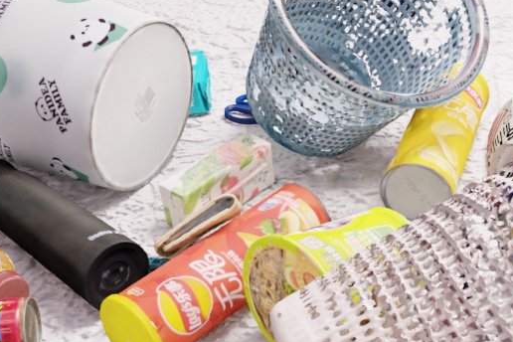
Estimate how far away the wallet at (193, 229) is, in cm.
82.3
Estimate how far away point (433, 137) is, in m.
0.889
